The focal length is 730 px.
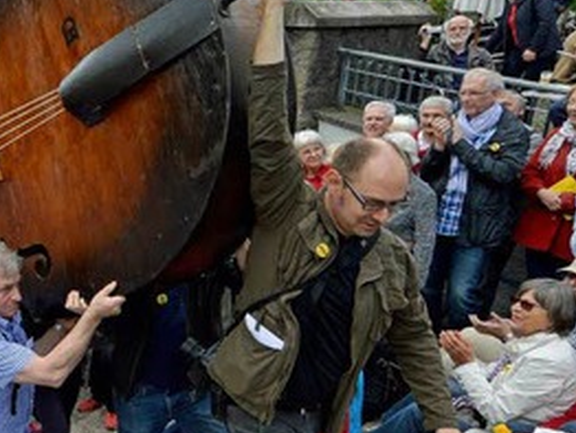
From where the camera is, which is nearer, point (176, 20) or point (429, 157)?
point (176, 20)

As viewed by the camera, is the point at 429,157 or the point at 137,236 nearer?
the point at 137,236

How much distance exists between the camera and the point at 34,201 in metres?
2.59

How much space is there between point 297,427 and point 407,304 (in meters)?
0.59

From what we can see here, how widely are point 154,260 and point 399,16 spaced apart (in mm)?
5354

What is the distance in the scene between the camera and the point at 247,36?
207 centimetres

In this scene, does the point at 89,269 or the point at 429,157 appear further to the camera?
the point at 429,157

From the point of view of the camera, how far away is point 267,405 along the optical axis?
2475 millimetres

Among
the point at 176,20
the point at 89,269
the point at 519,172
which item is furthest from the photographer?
the point at 519,172

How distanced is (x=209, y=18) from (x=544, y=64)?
18.9 feet

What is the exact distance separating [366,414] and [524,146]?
1879 mm

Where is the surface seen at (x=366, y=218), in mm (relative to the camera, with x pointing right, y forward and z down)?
(232, 2428, 10)

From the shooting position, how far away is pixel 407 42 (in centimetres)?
720

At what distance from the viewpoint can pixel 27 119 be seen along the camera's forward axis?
257 centimetres

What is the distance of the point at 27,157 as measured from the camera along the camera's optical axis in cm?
258

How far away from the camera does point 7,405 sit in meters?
2.70

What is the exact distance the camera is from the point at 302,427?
2.67 m

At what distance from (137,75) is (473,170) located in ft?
10.1

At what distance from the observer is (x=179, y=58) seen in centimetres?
208

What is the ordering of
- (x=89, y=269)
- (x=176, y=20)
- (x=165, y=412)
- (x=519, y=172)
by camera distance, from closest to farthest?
(x=176, y=20), (x=89, y=269), (x=165, y=412), (x=519, y=172)

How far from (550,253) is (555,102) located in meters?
1.19

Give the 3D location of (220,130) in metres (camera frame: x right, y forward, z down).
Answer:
(-0.19, 2.03, -0.24)

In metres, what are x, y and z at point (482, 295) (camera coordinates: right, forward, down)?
(1.25, 5.23, 0.54)
